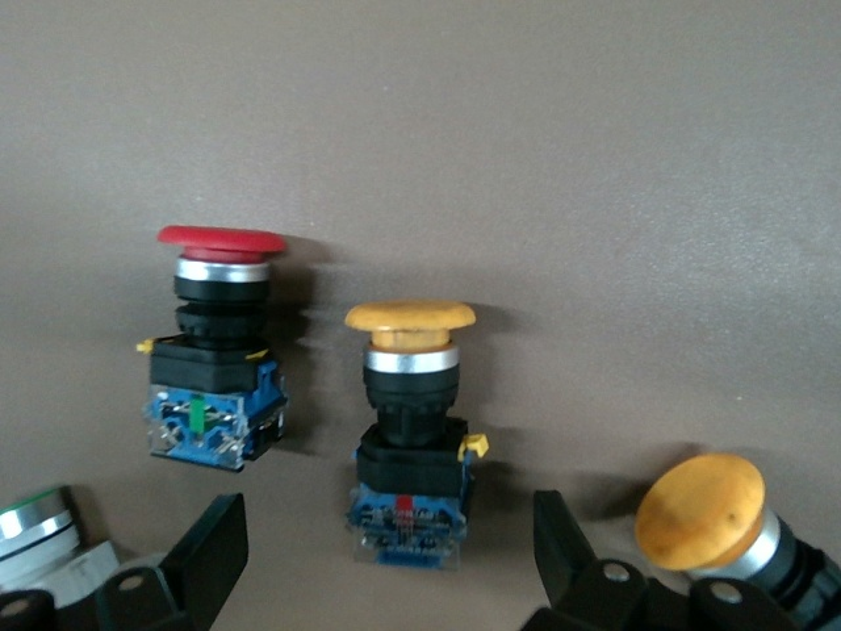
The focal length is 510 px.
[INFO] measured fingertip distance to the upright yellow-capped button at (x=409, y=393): 4.4 cm
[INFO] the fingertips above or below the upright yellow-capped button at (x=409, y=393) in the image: below
